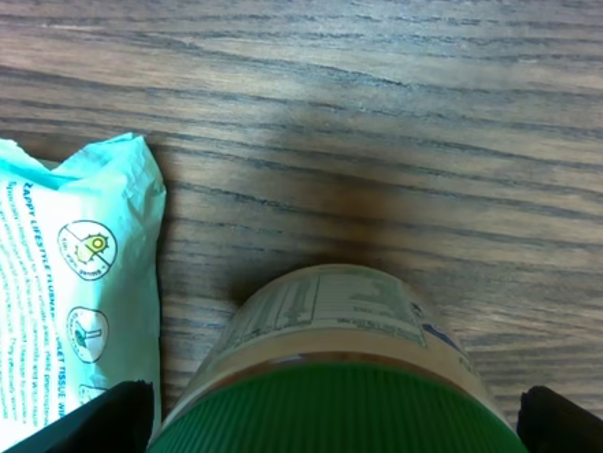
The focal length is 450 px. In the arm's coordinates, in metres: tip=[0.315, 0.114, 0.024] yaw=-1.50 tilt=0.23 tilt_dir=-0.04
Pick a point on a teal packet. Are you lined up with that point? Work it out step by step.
Teal packet: pixel (15, 274)
Going straight down, the gripper lands at: (334, 345)
Offset right in the picture: about -0.071 m
Offset up in the picture: about 0.027 m
Picture right, in the arm's axes = (cos(yaw), sin(yaw)) = (cos(-1.50), sin(-1.50)) = (0.071, -0.997)
Picture up, in the arm's axes = (-sin(yaw), cos(yaw)) = (0.997, 0.071)
Move = offset right * picture right + offset up * picture up = -0.071 * (0.071, -0.997) + 0.027 * (0.997, 0.071) = (0.022, 0.073) m
Target = tip + move = (0.315, 0.114) + (0.022, 0.073) = (0.337, 0.187) m
Length of the move = sqrt(0.022^2 + 0.073^2) = 0.076 m
Lined up (within 0.02 m)? 0.076 >= 0.02, so no
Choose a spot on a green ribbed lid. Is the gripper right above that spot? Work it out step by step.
Green ribbed lid: pixel (342, 424)
Going straight down, the gripper lands at: (334, 345)
Offset right in the picture: about 0.000 m
Offset up in the picture: about 0.017 m (measured in the arm's xy plane; from this camera angle, the point appears below the landing spot)
Picture right, in the arm's axes = (cos(yaw), sin(yaw)) = (cos(-1.50), sin(-1.50)) = (0.071, -0.997)
Picture up, in the arm's axes = (-sin(yaw), cos(yaw)) = (0.997, 0.071)
Move = offset right * picture right + offset up * picture up = 0.000 * (0.071, -0.997) + 0.017 * (0.997, 0.071) = (0.017, 0.001) m
Target = tip + move = (0.315, 0.114) + (0.017, 0.001) = (0.332, 0.115) m
Length of the move = sqrt(0.017^2 + 0.001^2) = 0.017 m
Lined up (within 0.02 m)? 0.017 < 0.02, so yes
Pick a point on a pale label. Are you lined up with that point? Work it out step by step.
Pale label: pixel (330, 308)
Going straight down, the gripper lands at: (334, 345)
Offset right in the picture: about -0.001 m
Offset up in the picture: about 0.023 m
Picture right, in the arm's axes = (cos(yaw), sin(yaw)) = (cos(-1.50), sin(-1.50)) = (0.071, -0.997)
Picture up, in the arm's axes = (-sin(yaw), cos(yaw)) = (0.997, 0.071)
Move = offset right * picture right + offset up * picture up = -0.001 * (0.071, -0.997) + 0.023 * (0.997, 0.071) = (0.023, 0.003) m
Target = tip + move = (0.315, 0.114) + (0.023, 0.003) = (0.338, 0.117) m
Length of the move = sqrt(0.023^2 + 0.003^2) = 0.023 m
Lined up (within 0.02 m)? 0.023 >= 0.02, so no
